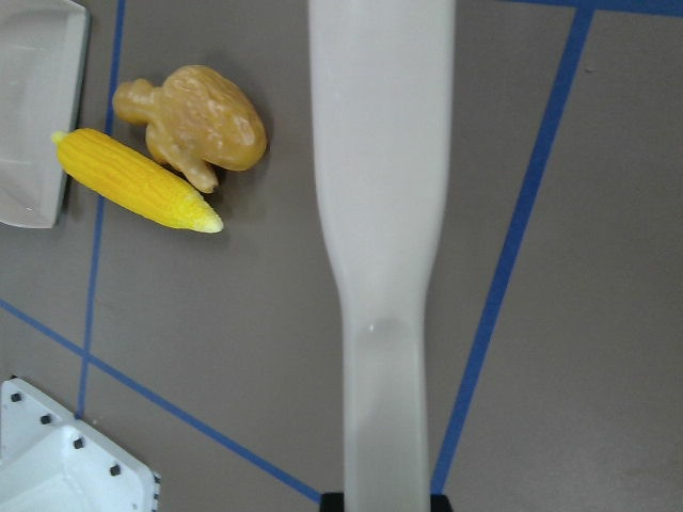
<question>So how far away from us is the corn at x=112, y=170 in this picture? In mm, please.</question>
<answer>422</answer>
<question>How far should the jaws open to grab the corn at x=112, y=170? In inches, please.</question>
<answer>1.8</answer>
